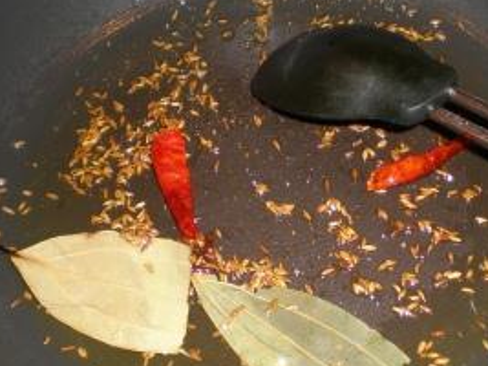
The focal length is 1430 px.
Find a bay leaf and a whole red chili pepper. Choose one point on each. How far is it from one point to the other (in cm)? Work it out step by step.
Bay leaf: pixel (328, 363), depth ~ 41.2 cm
Whole red chili pepper: pixel (174, 180), depth ~ 45.1 cm
Offset across the image ~ 7.0 cm
Depth offset = 45.1 - 41.2 = 3.9 cm
Straight-line distance = sqrt(offset across the image**2 + depth offset**2) = sqrt(7.0**2 + 3.9**2) = 8.0 cm
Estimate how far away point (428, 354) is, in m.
0.417
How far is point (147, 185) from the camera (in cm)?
45.5
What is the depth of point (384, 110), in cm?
44.1
